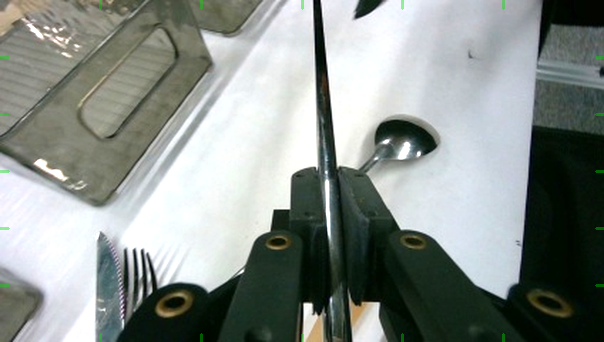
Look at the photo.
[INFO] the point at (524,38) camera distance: 0.243 metres
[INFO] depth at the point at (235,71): 0.259 metres
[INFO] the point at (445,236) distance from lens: 0.172 metres
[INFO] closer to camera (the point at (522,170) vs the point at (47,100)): the point at (47,100)
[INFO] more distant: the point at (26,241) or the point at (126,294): the point at (26,241)
